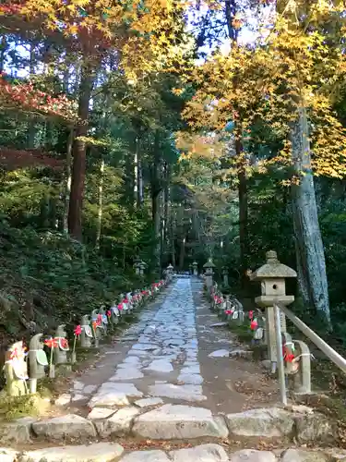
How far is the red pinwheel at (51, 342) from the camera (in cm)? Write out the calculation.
Edges: (44, 342), (58, 342)
True size ≈ 16.1 cm
Size in the image = 58 - 44 = 14 px
Focal length ≈ 400 px
Distance = focal length · true size / size in the image = 400 · 16.1 / 14 = 460.0 cm
